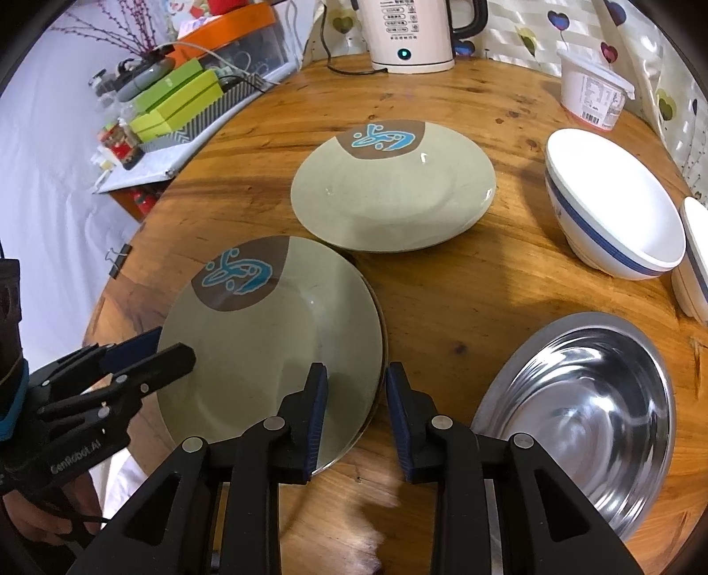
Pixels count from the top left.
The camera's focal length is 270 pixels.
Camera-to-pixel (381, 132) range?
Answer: 20.6 cm
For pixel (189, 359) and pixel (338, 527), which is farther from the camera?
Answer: Pixel (189, 359)
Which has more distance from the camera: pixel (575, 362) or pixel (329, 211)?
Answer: Pixel (329, 211)
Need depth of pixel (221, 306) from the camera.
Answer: 16.2 cm
